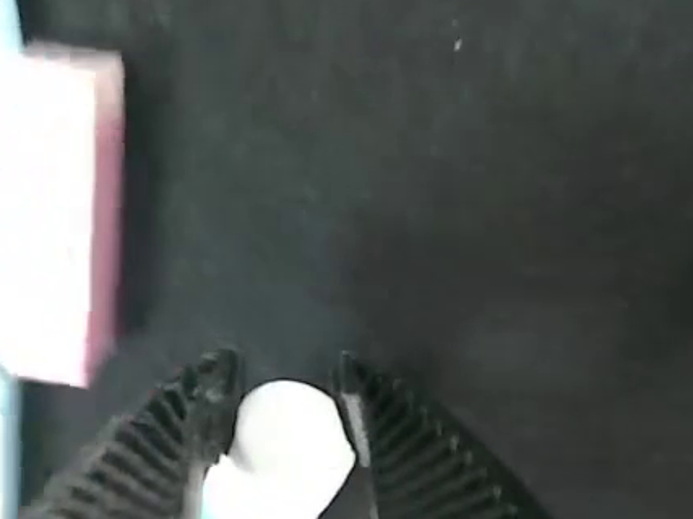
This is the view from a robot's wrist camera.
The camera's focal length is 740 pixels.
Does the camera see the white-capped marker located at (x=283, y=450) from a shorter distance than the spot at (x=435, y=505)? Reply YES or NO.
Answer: NO
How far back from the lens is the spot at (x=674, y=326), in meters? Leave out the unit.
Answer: 0.147
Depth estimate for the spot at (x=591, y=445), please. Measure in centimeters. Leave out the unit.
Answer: 16.0
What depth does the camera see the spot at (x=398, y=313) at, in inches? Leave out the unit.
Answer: 5.8
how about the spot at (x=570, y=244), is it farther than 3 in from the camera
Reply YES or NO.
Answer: YES
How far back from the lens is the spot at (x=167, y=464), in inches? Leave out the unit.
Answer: 4.0
